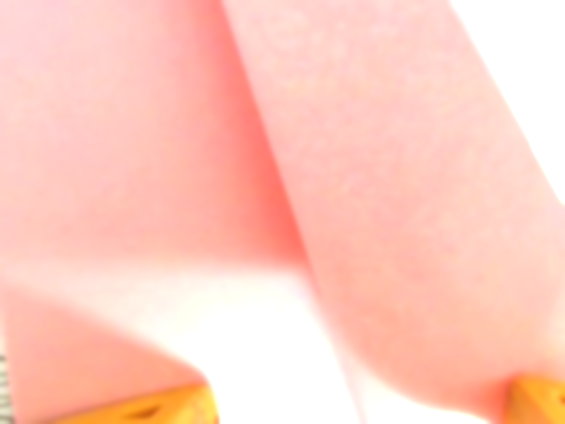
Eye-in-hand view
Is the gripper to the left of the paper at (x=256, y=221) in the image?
No.
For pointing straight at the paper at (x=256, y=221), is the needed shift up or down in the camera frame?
up
